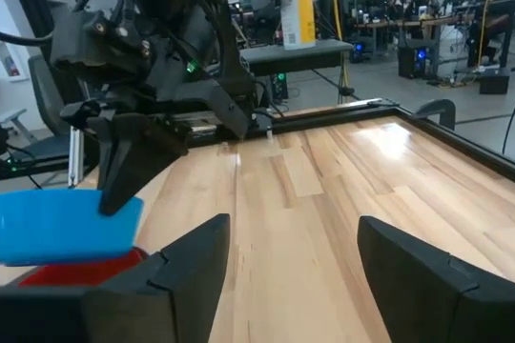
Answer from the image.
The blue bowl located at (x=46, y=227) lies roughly 7.7 in from the fingertips.
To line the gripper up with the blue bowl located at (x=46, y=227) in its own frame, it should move 6.5 in left and 2.1 in down.
